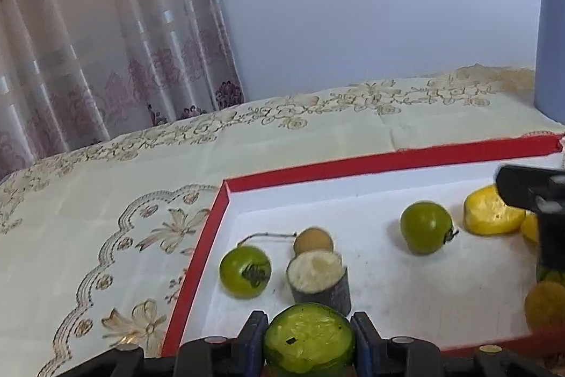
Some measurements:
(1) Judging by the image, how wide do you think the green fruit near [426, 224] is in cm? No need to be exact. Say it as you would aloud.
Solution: three centimetres
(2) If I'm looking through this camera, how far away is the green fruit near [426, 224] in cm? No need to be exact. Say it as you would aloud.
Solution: twenty-five centimetres
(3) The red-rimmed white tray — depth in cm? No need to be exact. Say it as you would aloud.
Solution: twenty-three centimetres
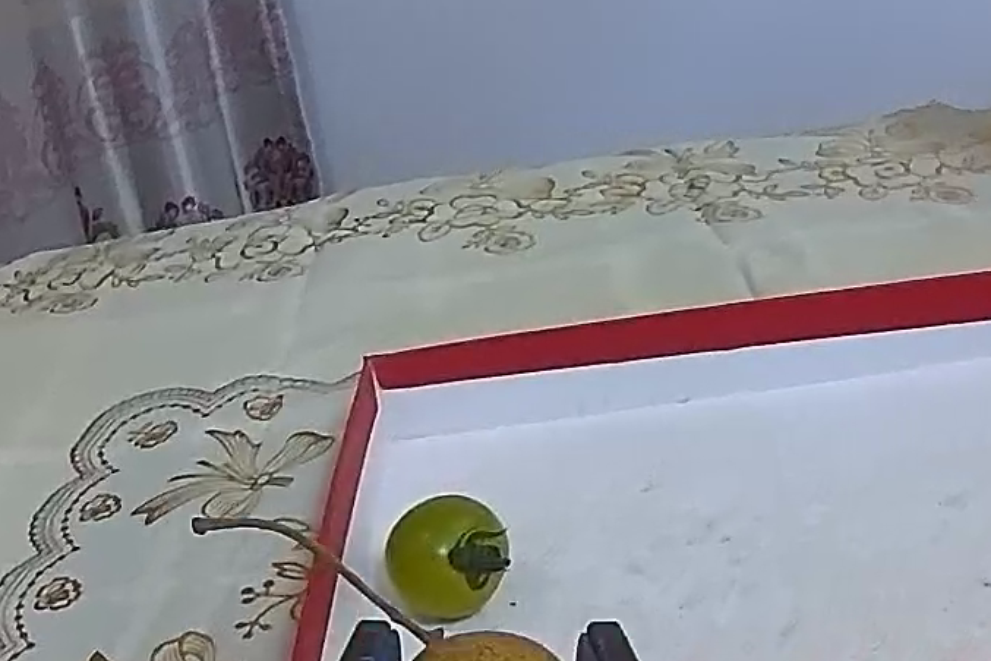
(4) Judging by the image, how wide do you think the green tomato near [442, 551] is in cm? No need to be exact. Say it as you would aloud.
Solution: four centimetres
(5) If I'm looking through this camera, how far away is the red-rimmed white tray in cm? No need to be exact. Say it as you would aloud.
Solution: thirty-two centimetres
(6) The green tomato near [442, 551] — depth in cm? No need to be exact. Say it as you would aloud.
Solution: twenty-nine centimetres
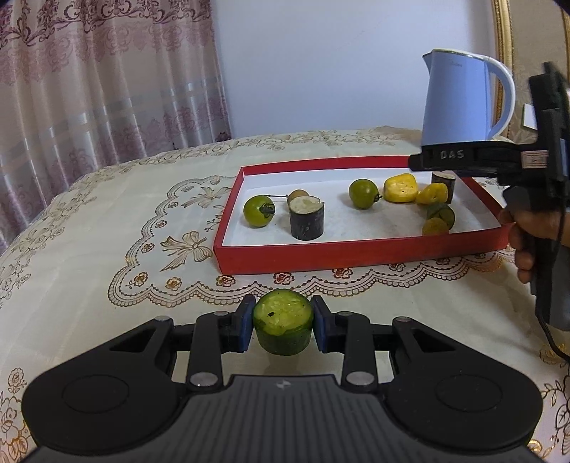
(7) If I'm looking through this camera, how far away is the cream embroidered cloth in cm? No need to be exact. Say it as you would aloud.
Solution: twenty-nine centimetres
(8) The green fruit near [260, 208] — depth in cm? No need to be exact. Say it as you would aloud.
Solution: twenty-eight centimetres
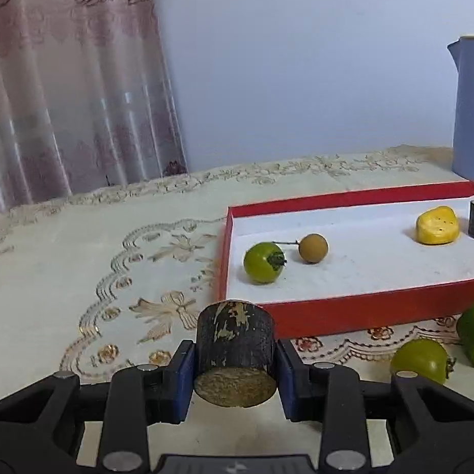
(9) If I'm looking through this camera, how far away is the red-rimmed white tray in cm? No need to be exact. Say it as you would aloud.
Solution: thirty-one centimetres
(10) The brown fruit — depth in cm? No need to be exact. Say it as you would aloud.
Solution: thirty-three centimetres
